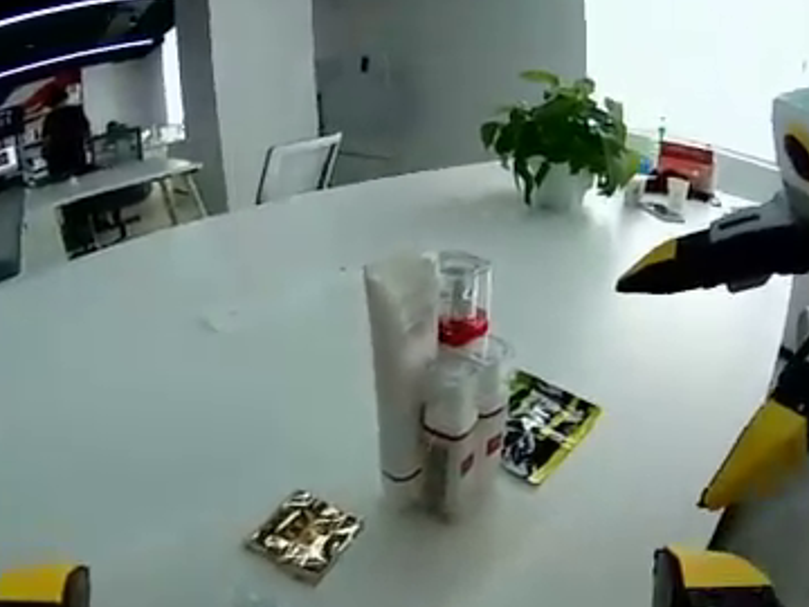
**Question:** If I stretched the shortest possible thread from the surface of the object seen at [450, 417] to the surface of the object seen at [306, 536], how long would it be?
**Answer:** 4 cm

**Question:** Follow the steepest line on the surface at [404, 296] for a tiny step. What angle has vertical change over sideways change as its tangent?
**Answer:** 82 degrees

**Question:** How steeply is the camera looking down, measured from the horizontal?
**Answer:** 25 degrees

